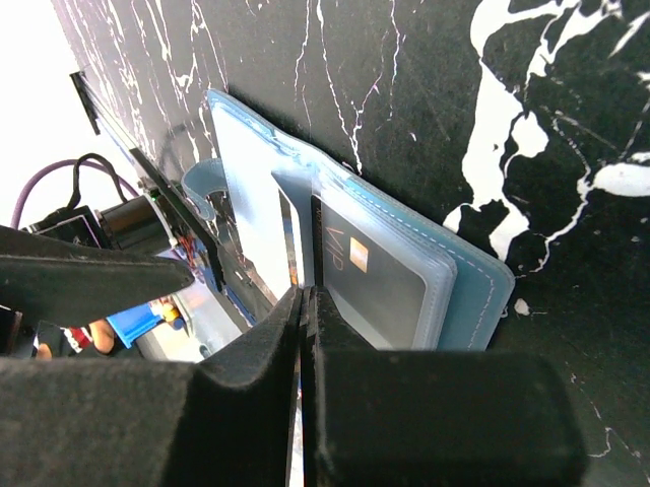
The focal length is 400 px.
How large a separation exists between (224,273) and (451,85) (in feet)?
1.022

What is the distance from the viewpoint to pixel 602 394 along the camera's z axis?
0.299ft

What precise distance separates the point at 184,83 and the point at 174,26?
0.101ft

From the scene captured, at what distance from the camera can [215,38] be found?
16.8cm

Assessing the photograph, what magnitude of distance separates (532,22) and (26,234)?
0.174 m

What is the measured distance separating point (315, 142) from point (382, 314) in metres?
0.066

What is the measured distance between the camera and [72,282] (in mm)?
150

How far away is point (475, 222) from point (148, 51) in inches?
9.54

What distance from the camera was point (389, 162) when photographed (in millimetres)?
115

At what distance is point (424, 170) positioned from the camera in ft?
0.347

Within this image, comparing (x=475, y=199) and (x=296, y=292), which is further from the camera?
(x=296, y=292)

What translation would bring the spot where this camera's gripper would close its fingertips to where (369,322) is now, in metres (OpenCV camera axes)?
(0.025, 0.013, 0.010)

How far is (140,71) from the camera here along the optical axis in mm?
283

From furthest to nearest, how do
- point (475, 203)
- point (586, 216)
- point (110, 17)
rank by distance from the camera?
point (110, 17) > point (475, 203) > point (586, 216)

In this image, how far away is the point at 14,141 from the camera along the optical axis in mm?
551

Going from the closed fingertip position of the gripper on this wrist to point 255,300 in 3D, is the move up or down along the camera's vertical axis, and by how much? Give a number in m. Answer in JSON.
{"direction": "down", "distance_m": 0.026}

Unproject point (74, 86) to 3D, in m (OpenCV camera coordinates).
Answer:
(-0.354, -0.227, 0.557)

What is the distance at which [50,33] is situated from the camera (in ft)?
1.648

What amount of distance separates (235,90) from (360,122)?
0.083m

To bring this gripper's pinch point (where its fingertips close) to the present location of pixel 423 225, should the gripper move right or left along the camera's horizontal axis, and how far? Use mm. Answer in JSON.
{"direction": "right", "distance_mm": 35}

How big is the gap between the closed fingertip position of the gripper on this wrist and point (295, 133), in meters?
0.060

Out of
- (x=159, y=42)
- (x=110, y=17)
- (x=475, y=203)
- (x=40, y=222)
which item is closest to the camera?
(x=475, y=203)

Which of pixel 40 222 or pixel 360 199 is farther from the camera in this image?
pixel 40 222

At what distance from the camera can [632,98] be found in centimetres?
6.3

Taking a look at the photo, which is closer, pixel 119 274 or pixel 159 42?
pixel 119 274

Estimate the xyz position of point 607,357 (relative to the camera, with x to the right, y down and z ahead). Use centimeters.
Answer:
(6.2, 2.4, 8.6)

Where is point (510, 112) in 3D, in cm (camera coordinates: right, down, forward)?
(3.7, -2.7, 7.9)
